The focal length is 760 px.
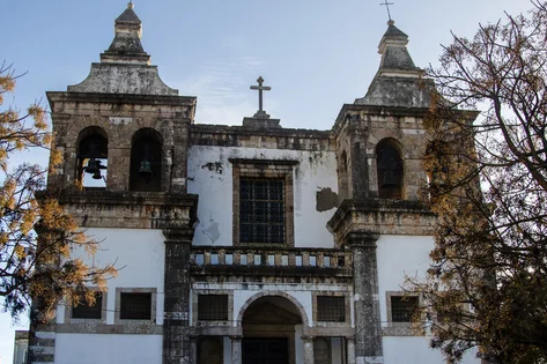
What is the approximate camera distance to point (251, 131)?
1031 inches

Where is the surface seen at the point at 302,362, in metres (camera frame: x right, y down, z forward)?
(0.90, 5.59, 23.58)

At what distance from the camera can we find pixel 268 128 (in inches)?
1038

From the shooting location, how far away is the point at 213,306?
885 inches

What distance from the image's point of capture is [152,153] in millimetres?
25183

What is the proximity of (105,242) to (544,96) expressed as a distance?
1313 cm

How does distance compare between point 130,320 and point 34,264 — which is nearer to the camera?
point 34,264

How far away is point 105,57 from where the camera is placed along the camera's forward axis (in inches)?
988

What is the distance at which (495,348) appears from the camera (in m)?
16.7

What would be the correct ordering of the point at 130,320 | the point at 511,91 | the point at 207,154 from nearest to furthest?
the point at 511,91 → the point at 130,320 → the point at 207,154

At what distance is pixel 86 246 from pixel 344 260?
8201mm

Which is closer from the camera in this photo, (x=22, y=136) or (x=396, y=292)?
(x=22, y=136)

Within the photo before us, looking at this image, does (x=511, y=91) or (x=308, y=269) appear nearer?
(x=511, y=91)

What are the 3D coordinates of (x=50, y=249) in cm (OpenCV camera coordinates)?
(-488, 147, 1652)

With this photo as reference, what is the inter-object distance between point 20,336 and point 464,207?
94.8 ft

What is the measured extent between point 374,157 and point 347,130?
1337mm

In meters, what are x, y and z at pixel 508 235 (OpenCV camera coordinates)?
(4.82, 1.09, 15.80)

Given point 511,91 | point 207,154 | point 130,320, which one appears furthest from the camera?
point 207,154

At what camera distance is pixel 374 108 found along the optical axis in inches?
982

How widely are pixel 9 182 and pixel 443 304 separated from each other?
10056 mm

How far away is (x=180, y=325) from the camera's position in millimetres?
21554

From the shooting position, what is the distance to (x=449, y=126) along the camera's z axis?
1701cm

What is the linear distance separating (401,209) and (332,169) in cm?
358
